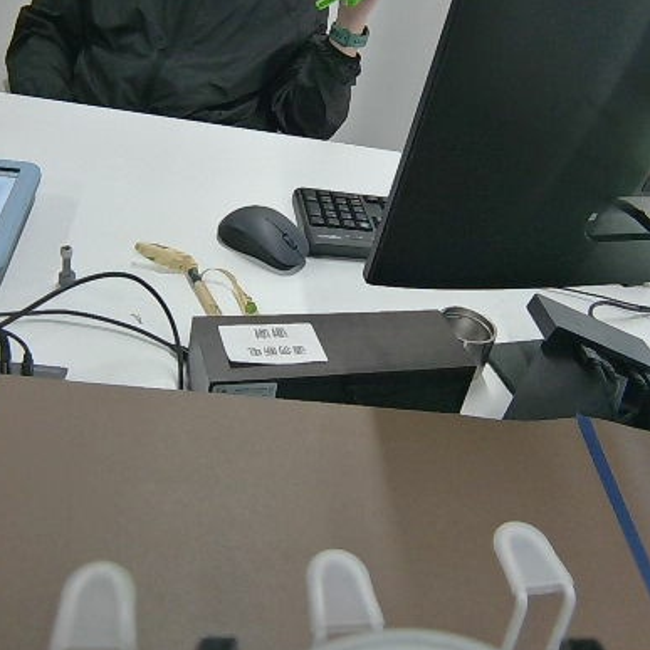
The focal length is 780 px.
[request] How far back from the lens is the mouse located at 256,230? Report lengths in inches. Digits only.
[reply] 33.2
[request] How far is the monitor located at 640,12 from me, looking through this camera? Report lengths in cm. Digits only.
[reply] 51.4
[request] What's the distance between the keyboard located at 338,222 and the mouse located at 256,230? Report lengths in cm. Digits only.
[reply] 11.5
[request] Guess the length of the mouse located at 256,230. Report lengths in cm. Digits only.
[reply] 10.1
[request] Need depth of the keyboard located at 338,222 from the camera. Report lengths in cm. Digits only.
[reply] 91.4
